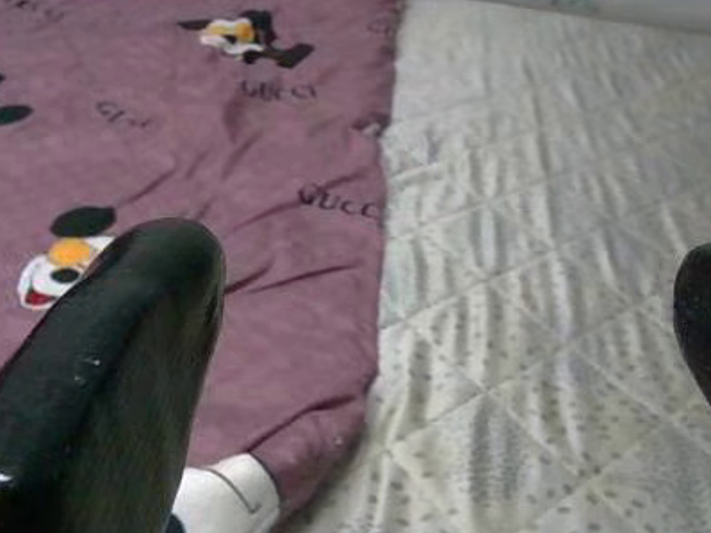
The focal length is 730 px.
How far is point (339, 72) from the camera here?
0.95m

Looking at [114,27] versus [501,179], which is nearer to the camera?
[501,179]

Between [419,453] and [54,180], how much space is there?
17.98 inches

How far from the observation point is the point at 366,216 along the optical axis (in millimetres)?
714

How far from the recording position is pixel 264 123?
83.2 centimetres

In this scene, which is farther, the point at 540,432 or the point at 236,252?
the point at 236,252

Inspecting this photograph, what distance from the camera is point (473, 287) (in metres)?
0.66

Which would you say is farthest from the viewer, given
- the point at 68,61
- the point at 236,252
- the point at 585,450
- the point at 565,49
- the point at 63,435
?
the point at 565,49

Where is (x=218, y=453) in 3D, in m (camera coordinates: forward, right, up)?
(0.463, -0.084, -0.115)

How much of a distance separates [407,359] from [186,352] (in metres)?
0.51

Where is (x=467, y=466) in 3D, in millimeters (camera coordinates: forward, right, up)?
(516, 80, -140)

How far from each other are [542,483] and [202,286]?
1.524ft

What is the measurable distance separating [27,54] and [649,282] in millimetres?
786

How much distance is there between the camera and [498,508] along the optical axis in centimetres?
49.2

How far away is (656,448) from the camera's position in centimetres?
53.7

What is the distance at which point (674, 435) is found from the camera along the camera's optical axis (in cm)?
54.7

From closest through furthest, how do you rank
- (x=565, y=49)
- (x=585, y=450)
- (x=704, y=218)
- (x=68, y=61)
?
(x=585, y=450) → (x=704, y=218) → (x=68, y=61) → (x=565, y=49)

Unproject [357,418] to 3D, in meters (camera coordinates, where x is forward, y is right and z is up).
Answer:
(0.511, 0.002, -0.104)

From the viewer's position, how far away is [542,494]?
502 millimetres

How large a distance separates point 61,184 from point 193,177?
125 mm

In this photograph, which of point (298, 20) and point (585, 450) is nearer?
point (585, 450)

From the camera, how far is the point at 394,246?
27.67 inches

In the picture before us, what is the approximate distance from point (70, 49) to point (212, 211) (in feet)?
1.31
